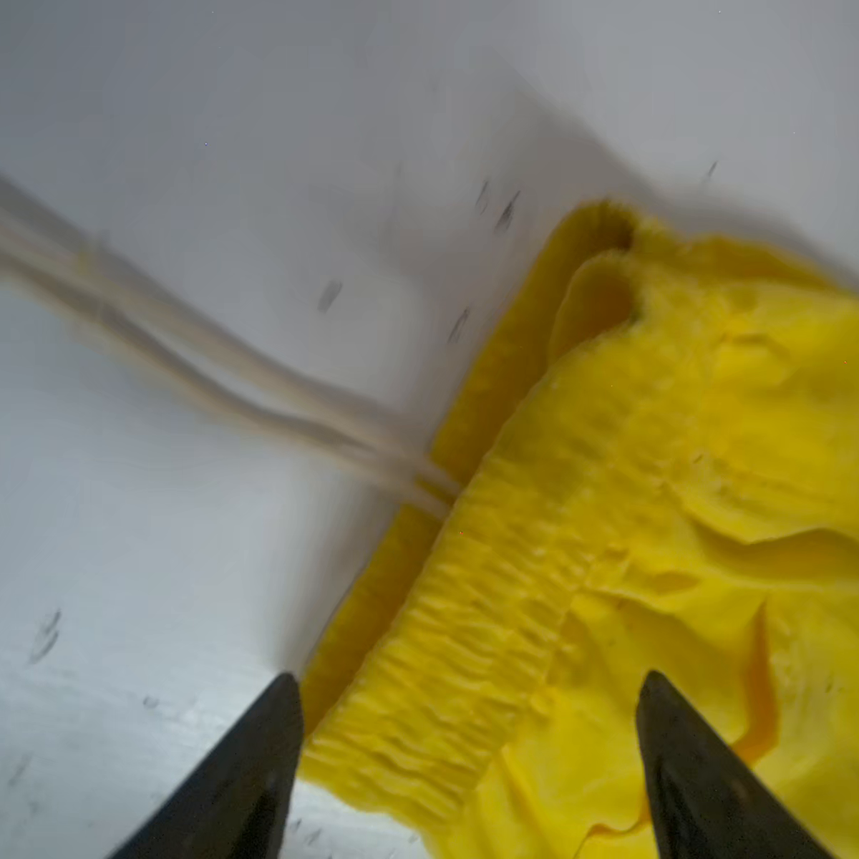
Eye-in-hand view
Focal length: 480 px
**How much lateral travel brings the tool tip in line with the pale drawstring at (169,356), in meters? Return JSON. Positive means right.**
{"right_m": -0.074}

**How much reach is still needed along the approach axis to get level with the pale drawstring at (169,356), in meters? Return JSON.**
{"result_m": 0.055}

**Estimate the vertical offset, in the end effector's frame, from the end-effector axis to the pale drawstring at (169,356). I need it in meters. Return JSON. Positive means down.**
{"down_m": -0.046}

